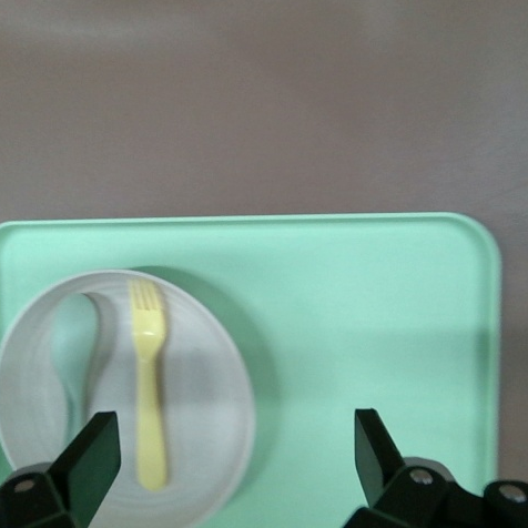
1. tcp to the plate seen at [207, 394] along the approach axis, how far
14.5 cm
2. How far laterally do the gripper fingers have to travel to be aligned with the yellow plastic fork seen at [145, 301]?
left by 7.4 cm
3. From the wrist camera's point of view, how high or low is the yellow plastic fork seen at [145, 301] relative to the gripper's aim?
up by 1.6 cm
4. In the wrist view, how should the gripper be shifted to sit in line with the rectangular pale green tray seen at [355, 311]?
right by 7.4 cm, up by 1.1 cm
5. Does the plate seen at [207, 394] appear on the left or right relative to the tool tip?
left
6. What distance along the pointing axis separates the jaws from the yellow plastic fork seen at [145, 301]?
14.9 cm
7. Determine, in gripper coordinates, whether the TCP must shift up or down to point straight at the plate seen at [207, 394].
down
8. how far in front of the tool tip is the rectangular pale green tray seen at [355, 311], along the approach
13.4 cm
